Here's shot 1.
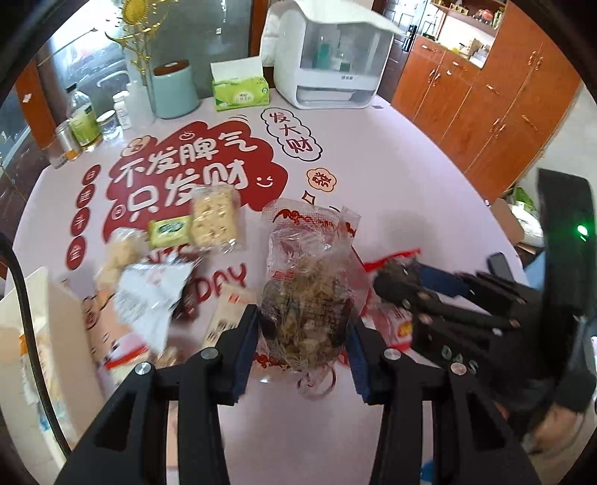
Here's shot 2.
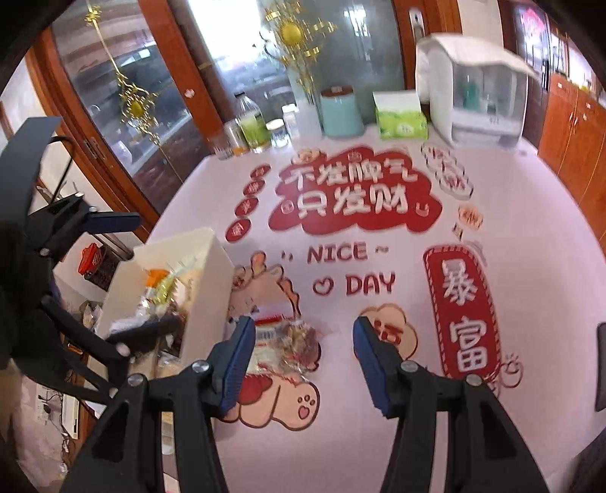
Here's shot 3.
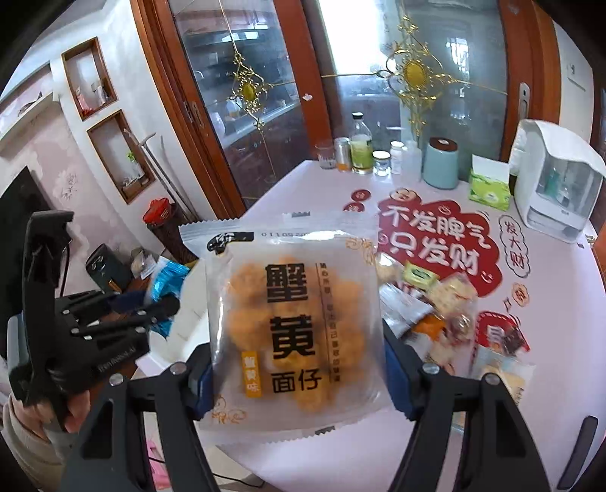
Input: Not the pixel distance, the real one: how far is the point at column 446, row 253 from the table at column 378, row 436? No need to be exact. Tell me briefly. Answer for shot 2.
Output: 27 cm
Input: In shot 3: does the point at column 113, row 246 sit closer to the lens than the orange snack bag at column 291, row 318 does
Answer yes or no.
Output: No
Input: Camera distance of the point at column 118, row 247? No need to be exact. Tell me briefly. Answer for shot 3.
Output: 125 cm from the camera.
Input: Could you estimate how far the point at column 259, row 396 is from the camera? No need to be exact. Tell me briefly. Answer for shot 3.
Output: 8 cm, roughly.
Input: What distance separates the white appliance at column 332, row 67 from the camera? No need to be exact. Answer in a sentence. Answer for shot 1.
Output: It's roughly 39 cm from the lens.
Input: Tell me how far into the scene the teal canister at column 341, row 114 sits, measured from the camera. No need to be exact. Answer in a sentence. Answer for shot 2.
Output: The teal canister at column 341, row 114 sits about 50 cm away.
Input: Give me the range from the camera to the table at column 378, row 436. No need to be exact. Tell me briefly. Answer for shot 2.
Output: Roughly 19 cm.
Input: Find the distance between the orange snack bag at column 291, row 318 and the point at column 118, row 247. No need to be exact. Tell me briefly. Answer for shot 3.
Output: About 175 cm, straight-line.
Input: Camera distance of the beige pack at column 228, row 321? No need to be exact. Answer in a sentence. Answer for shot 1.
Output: Its depth is about 23 cm.
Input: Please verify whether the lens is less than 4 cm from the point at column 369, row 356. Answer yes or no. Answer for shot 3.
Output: No
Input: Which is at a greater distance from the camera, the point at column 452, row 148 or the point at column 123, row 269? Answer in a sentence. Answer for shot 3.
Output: The farther one is the point at column 123, row 269.
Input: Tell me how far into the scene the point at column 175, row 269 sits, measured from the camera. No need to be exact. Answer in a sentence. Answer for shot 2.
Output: The camera is 41 cm from the point at column 175, row 269.
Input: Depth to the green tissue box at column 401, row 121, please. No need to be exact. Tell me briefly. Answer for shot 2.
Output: Close to 46 cm.
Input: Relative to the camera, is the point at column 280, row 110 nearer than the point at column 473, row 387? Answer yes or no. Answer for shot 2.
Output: No
